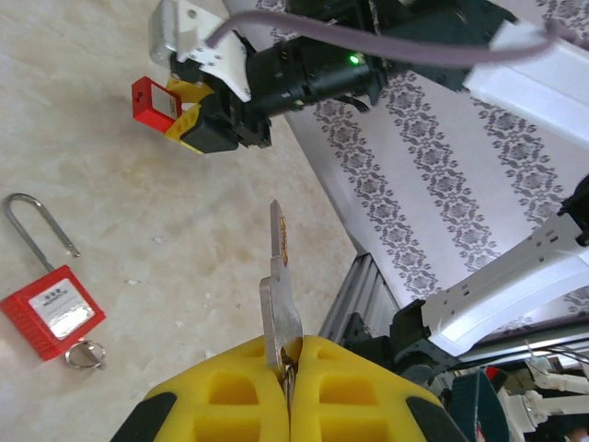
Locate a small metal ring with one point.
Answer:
[86,352]

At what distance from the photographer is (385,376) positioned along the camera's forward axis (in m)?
0.072

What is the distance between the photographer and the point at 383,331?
2.252 ft

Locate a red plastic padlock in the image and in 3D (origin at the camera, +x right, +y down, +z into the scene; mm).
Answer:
(148,100), at (-126, -111, 325)

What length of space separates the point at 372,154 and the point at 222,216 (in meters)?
0.413

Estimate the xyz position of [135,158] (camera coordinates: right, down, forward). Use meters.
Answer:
(-0.147, -0.063, 0.348)

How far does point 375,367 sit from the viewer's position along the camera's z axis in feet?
0.245

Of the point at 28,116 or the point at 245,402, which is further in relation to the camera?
the point at 28,116

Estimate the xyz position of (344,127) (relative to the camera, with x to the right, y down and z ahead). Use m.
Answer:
(0.114, -0.195, 0.731)

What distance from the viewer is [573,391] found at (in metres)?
1.160

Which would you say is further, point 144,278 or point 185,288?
point 185,288

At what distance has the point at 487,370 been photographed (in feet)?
3.188

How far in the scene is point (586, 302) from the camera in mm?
668

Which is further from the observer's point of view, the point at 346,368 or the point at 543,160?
the point at 543,160

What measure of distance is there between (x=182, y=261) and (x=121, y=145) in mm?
124

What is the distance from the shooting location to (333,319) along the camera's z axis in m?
0.548

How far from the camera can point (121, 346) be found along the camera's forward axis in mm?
265

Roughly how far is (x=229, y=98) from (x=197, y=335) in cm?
20.9

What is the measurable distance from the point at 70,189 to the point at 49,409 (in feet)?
0.511
